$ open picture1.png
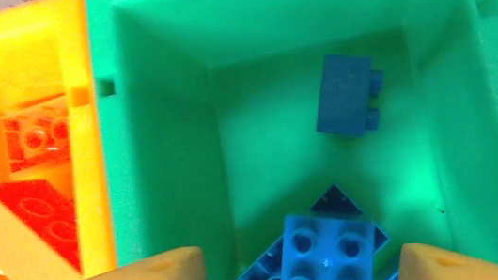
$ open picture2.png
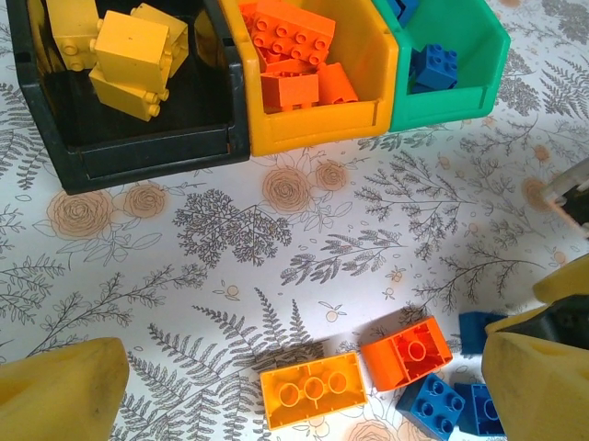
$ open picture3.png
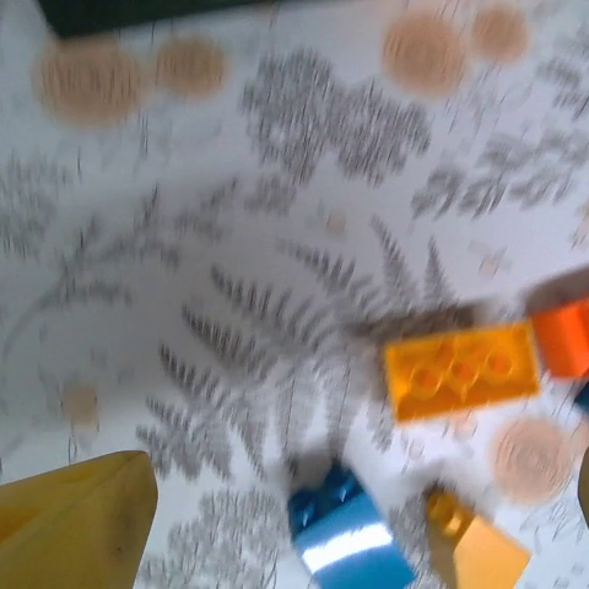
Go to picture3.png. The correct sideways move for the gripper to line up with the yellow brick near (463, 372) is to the right.
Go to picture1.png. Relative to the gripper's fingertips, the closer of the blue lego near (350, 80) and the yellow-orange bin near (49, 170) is the blue lego.
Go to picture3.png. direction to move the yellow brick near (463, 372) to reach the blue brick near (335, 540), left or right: left
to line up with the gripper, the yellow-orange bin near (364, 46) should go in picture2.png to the left.
